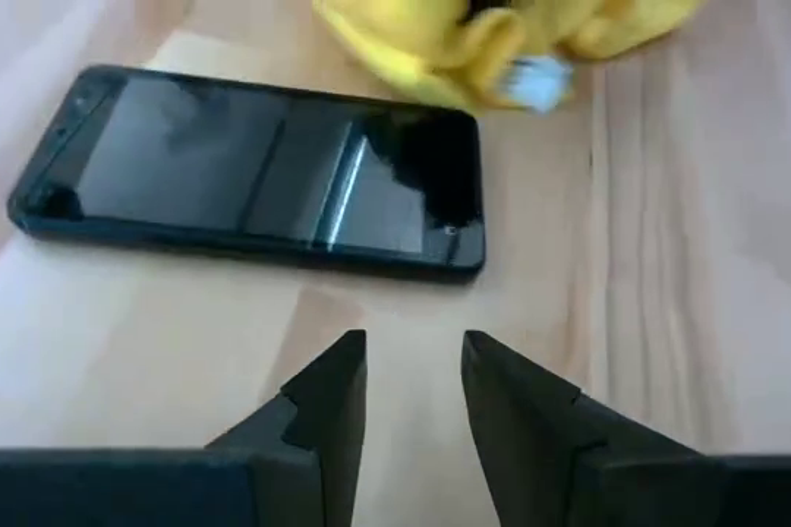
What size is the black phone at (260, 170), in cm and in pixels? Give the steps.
Physical span ≈ 15.6 cm
Edges: (39, 147), (480, 194)
Span in the image = sqrt((480 - 39)^2 + (194 - 147)^2) = 443 px
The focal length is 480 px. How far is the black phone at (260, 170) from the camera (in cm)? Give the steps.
Distance from the camera = focal length * physical span / span in the image = 480 * 15.6 / 443 = 16.9 cm
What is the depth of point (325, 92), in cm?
19.0
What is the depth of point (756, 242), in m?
0.180
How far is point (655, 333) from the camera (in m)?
0.157
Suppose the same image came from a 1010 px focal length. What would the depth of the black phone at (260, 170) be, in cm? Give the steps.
Distance from the camera = focal length * physical span / span in the image = 1010 * 15.6 / 443 = 35.6 cm
